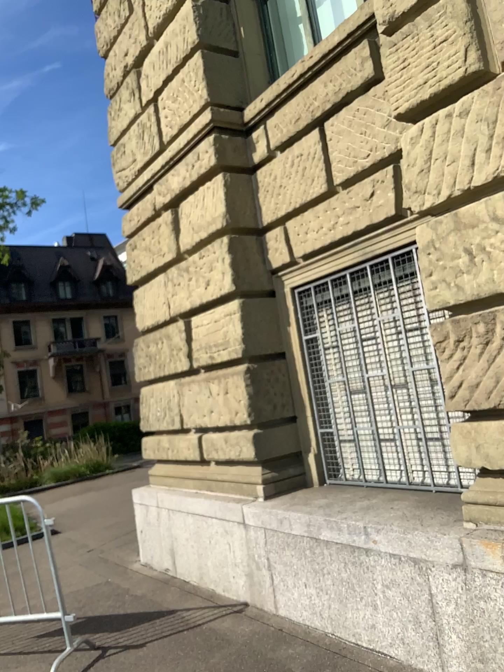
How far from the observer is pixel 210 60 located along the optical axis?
4578mm

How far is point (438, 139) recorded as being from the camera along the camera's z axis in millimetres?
2746

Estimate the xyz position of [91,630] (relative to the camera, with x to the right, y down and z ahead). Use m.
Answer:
(-1.14, 2.15, 4.04)

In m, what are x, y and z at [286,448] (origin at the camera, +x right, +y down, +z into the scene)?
(0.27, 0.92, 4.32)

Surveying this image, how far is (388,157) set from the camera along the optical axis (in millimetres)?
3348

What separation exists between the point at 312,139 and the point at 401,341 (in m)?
1.53

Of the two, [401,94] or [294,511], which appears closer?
[401,94]

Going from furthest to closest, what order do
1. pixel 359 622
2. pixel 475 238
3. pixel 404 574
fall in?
pixel 359 622
pixel 404 574
pixel 475 238

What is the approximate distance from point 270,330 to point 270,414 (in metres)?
0.64

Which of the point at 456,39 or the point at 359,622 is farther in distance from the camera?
the point at 359,622

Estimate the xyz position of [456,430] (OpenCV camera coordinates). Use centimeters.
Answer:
(98, 49, 270)

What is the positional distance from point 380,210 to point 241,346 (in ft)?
4.91

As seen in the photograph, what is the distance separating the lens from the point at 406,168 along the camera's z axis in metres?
2.91

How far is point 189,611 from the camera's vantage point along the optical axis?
4.07 metres

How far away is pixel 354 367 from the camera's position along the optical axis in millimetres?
4078

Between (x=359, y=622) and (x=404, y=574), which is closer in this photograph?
(x=404, y=574)

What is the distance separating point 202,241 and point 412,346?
1929 mm

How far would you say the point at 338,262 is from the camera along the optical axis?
384cm

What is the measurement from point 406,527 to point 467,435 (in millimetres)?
598

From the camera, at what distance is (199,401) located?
4.68 metres

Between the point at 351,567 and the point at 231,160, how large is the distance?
9.96 ft

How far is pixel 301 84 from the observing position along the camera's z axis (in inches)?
157

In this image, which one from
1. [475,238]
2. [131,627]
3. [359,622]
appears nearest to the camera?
[475,238]
